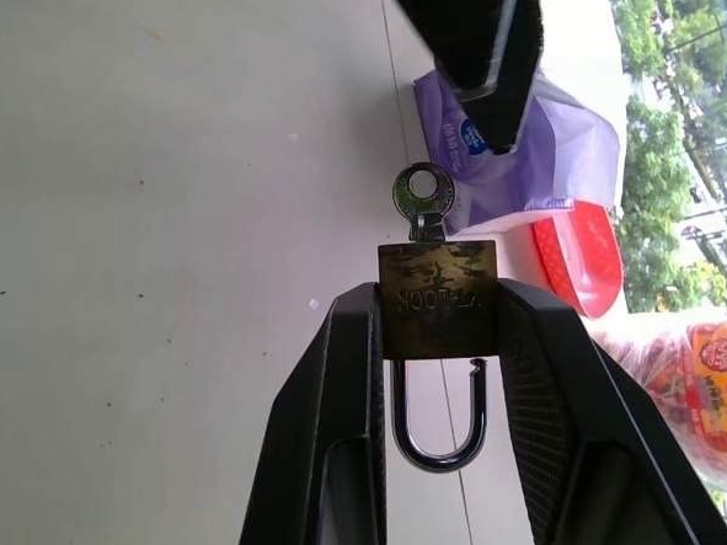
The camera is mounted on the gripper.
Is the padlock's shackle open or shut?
Open
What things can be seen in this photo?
There is a padlock with a key in it held by black gripper jaws, a pale surface, a purple packet, a red plastic item, a clear bag with orange packaging, and trees outside.
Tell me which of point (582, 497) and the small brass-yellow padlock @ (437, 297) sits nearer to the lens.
point (582, 497)
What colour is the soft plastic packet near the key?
The packet is purple.
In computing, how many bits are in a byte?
Eight bits
